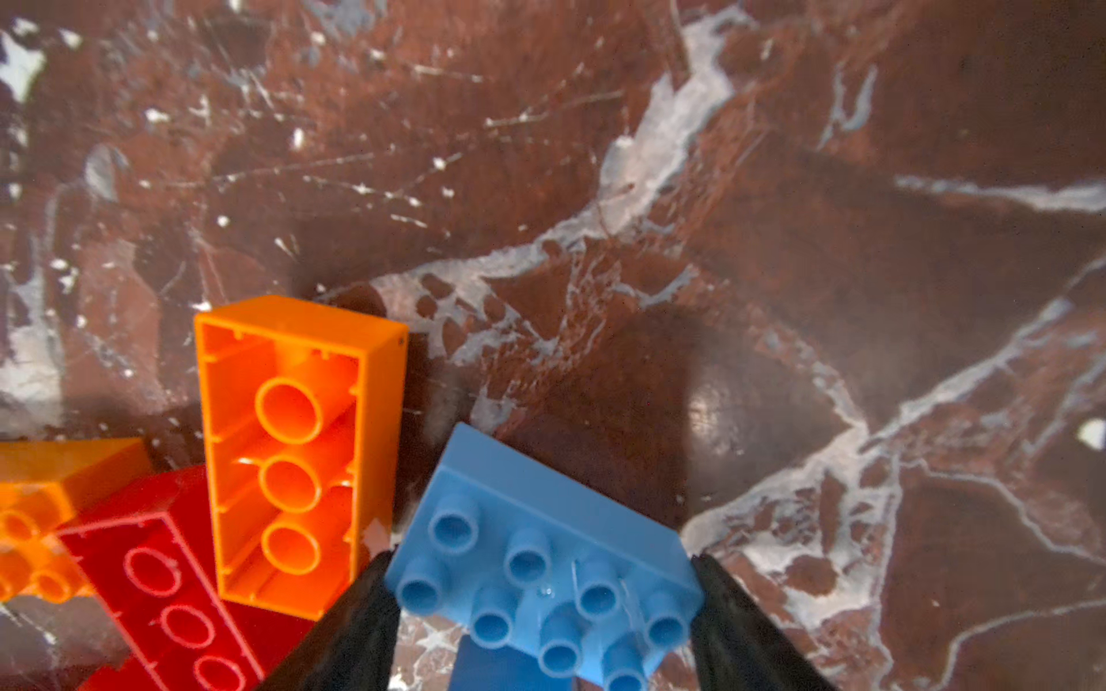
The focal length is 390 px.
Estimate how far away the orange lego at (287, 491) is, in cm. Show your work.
Physical span ≈ 6.5 cm
Opposite edges: (277, 611), (304, 301)
Apparent span = √((304 - 277)² + (611 - 301)²) = 311 px
Distance from the camera = focal length × physical span / apparent span = 390 × 6.5 / 311 = 8.2 cm
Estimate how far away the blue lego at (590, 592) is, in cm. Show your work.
Physical span ≈ 5.9 cm
Opposite edges: (418, 508), (686, 640)
Apparent span = √((686 - 418)² + (640 - 508)²) = 299 px
Distance from the camera = focal length × physical span / apparent span = 390 × 5.9 / 299 = 7.7 cm
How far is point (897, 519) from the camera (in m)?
0.096
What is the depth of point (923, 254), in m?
0.078
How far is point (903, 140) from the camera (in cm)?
7.3
